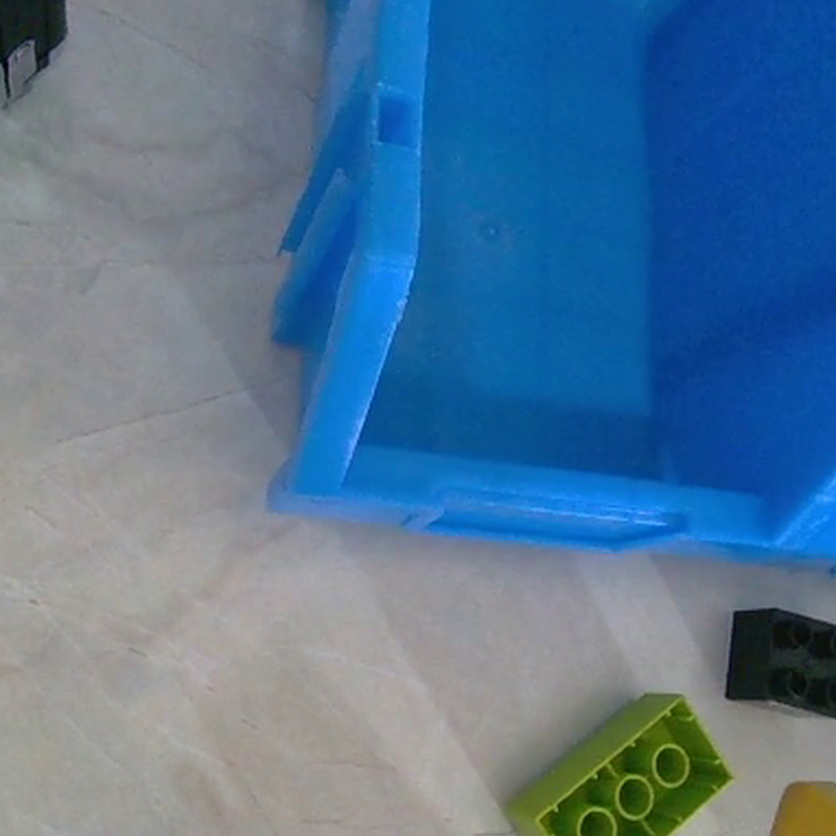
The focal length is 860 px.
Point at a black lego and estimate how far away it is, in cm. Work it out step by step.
Pixel: (791, 659)
Endpoints: (782, 705), (798, 614)
Size in pixels = √((798 - 782)² + (705 - 614)²) = 92 px
Actual size ≈ 3.0 cm
Depth = focal length × actual size / size in pixels = 860 × 3.0 / 92 = 28.0 cm
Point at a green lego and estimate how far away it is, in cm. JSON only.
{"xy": [627, 795], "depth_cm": 26.4}
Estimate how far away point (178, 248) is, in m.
0.273
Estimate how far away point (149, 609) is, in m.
0.251
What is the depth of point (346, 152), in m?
0.186
